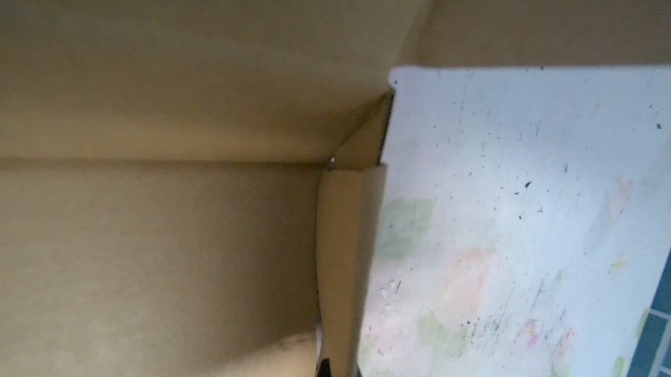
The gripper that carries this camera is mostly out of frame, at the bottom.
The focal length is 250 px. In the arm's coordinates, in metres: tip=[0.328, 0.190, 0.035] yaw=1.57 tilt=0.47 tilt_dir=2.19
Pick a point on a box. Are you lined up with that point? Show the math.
Box: pixel (136, 204)
Going straight down, the gripper lands at: (317, 335)
Error right in the image ~ -0.059 m
Error up in the image ~ 0.058 m
Image right, in the arm's axes = (cos(yaw), sin(yaw)) = (cos(1.57), sin(1.57)) = (0.001, 1.000)
Image up, in the arm's axes = (-sin(yaw), cos(yaw)) = (-1.000, 0.001)
Move = error right * image right + error up * image up = -0.059 * (0.001, 1.000) + 0.058 * (-1.000, 0.001) = (-0.058, -0.059) m
New position = tip + move = (0.328, 0.190) + (-0.058, -0.059) = (0.270, 0.131) m
Length of the move = sqrt((-0.058)**2 + (-0.059)**2) = 0.083 m
Lined up (within 0.02 m)? 0.083 >= 0.02, so no
